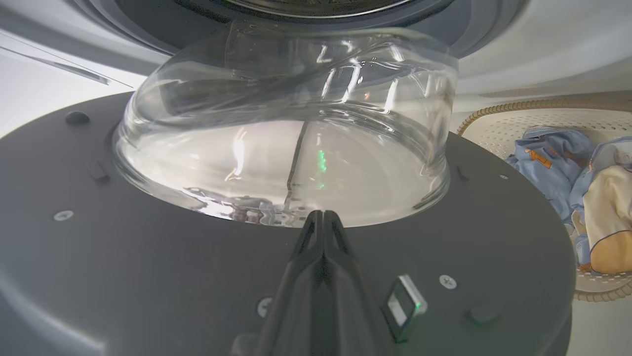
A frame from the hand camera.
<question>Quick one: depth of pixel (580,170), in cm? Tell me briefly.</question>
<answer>It's about 33.7 cm away.</answer>
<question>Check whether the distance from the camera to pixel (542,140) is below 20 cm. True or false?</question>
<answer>false</answer>
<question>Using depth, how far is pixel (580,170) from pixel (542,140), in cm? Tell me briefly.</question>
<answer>6.8 cm or so.</answer>
